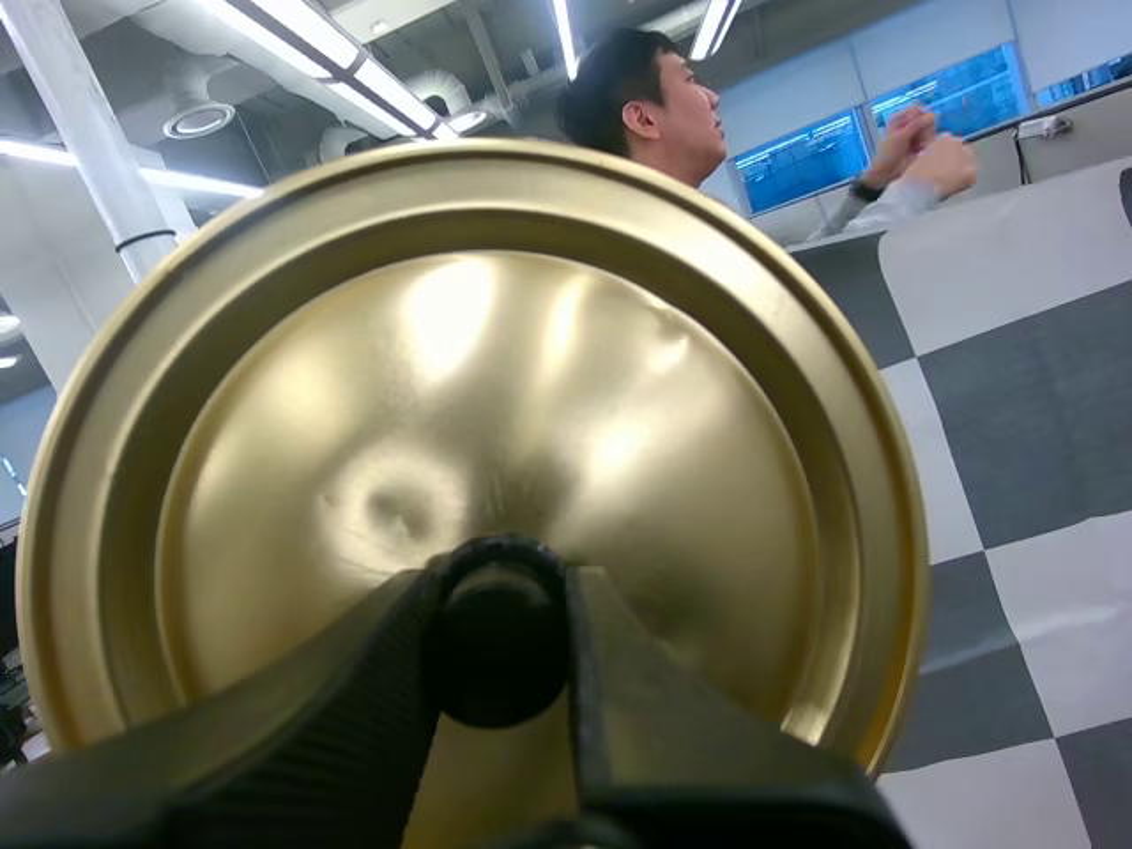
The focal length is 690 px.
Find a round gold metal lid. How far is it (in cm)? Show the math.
Pixel: (434, 345)
Edges: (46, 438), (909, 460)
Apparent span = sqrt((909 - 46)^2 + (460 - 438)^2) = 863 px
True span: about 17.7 cm
Depth = focal length * true span / apparent span = 690 * 17.7 / 863 = 14.2 cm
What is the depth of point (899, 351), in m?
0.503
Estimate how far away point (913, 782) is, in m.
0.547
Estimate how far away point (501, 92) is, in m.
4.697
